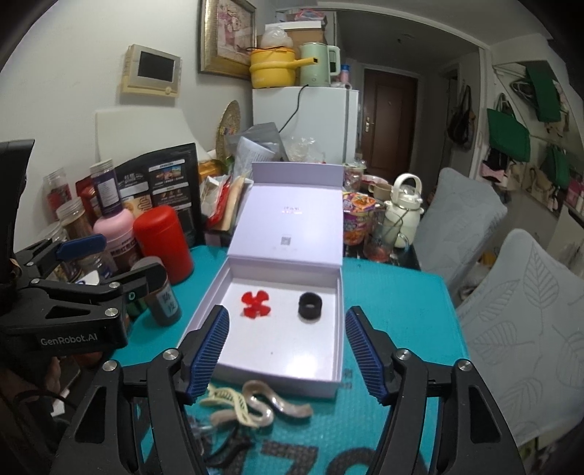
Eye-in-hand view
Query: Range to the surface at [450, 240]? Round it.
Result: About 62 cm from the camera.
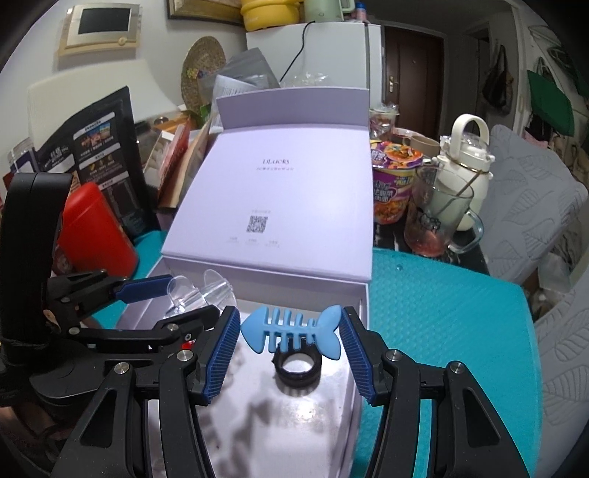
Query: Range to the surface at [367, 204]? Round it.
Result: About 21 cm from the camera.
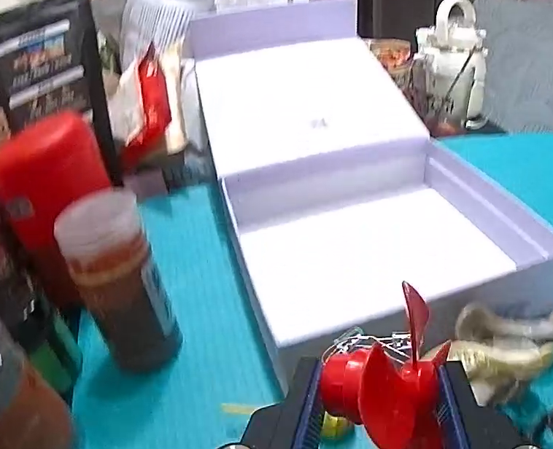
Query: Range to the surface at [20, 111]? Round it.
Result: About 38 cm from the camera.
